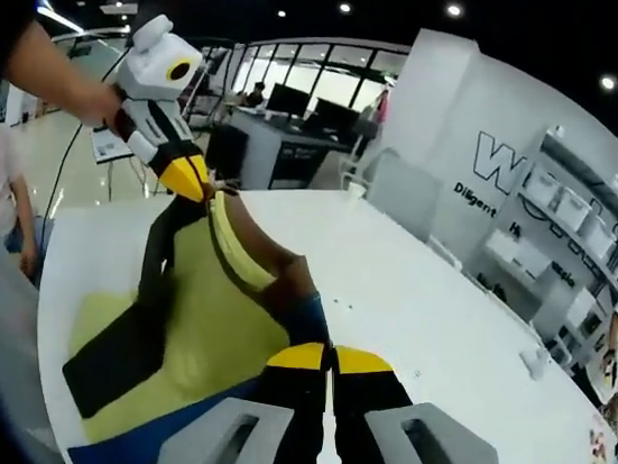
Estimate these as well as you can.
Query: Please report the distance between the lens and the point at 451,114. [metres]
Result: 1.912 metres.
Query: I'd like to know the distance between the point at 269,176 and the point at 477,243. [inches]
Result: 86.9 inches.
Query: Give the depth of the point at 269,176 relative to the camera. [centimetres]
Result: 221.5 centimetres.
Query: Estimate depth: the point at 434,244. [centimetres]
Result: 117.5 centimetres.
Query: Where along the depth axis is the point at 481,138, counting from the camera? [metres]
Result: 1.824 metres.
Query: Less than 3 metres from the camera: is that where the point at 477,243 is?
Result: Yep.
